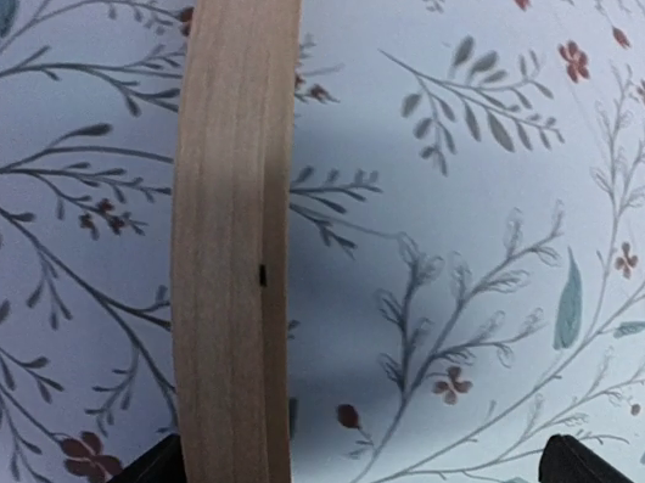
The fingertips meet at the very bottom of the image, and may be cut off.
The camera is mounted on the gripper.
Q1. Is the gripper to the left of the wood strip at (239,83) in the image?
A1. No.

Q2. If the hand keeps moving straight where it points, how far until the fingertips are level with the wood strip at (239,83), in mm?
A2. 12 mm.

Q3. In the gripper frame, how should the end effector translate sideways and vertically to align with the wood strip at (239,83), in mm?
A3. 24 mm left, 86 mm up.

